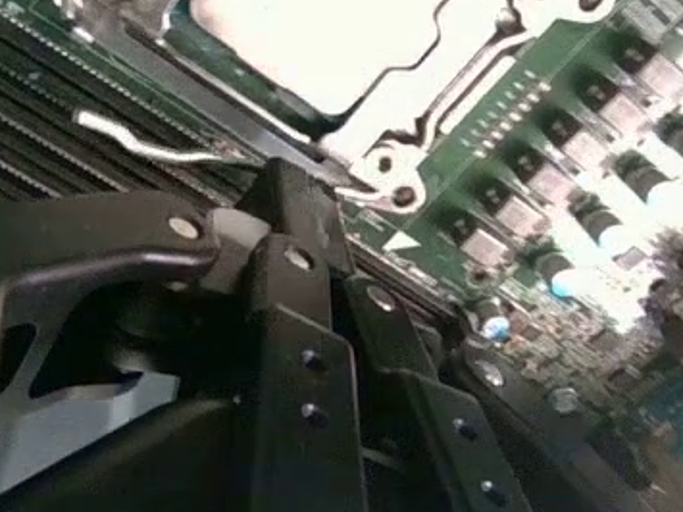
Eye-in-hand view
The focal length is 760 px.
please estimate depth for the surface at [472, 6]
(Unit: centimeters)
Its depth is about 15.4 centimeters.
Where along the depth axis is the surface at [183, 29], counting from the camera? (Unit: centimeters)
Roughly 15.0 centimeters.
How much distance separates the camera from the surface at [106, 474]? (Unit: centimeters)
Roughly 7.0 centimeters.
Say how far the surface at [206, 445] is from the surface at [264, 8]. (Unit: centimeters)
Somewhere around 9.5 centimeters.
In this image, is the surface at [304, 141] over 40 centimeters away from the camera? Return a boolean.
False
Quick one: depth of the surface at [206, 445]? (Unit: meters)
0.080 meters, roughly.
